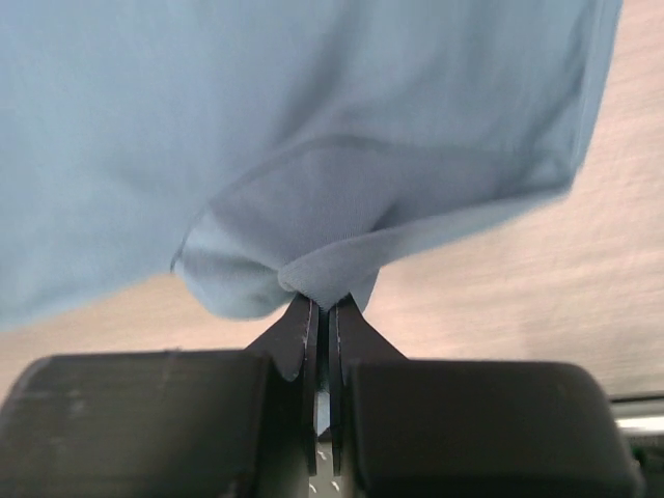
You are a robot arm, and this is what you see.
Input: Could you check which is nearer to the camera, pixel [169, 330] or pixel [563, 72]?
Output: Pixel [563, 72].
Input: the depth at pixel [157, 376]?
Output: 1.3 in.
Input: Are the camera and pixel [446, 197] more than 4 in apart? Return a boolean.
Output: True
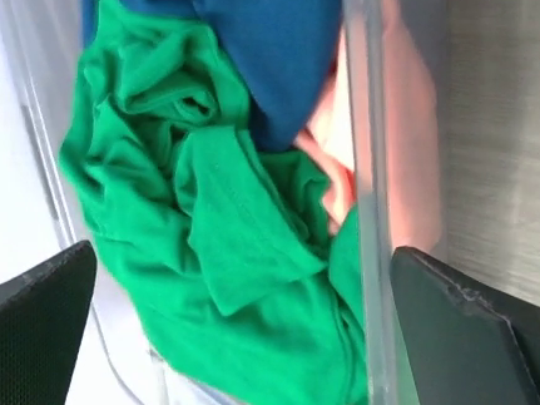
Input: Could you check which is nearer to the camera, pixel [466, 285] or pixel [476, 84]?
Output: Pixel [466, 285].
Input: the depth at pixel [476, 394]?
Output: 3.8 in.
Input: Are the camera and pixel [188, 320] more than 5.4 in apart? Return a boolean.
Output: True
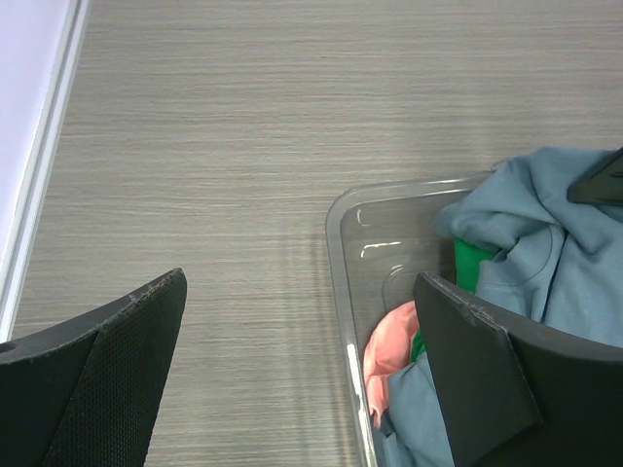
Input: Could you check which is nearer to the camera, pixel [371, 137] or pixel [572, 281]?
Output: Pixel [572, 281].
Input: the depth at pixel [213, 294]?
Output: 15.8 in.
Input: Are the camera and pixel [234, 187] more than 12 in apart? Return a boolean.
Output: True
